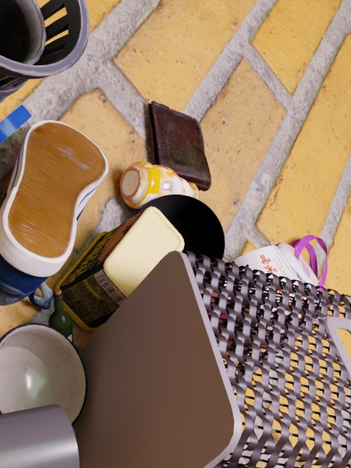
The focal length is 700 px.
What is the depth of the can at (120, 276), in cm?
81.8
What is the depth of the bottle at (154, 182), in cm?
93.2
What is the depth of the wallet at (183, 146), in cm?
100.9
